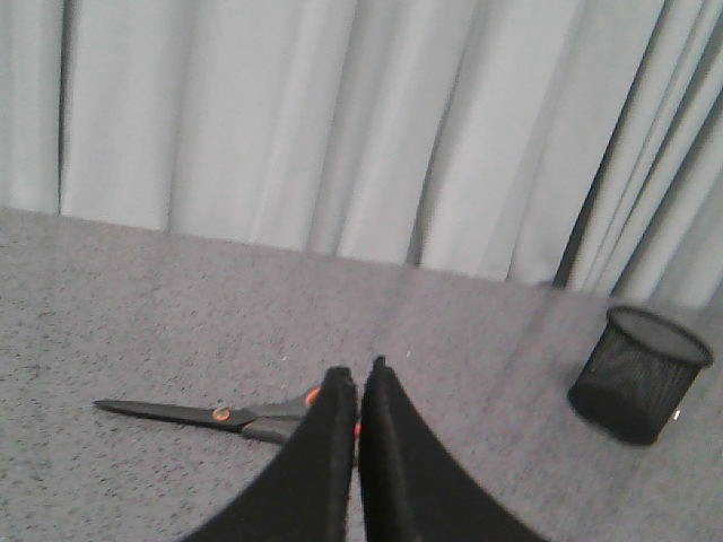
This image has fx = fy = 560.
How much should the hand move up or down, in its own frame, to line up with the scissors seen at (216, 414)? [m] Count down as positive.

0.165

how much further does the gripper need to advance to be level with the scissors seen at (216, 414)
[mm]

218

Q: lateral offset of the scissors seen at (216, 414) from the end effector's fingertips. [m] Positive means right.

-0.095

